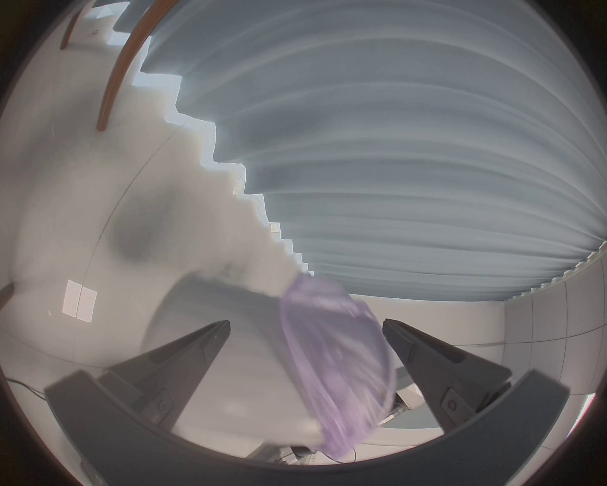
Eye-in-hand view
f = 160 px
Prompt: Guess how far the point at (238,236) is from the lens. [cm] Round it.
Response: 71

Prompt: Roughly how far is the point at (238,236) from the point at (442,302) in the actual scene, in cm? Round it.
Response: 254

Prompt: How much more distant from the viewpoint is the point at (342,167) than the point at (175,209), in cm? Round it.
Response: 11

Prompt: Let me know the depth of the point at (181,240). [cm] Round it.
Response: 45

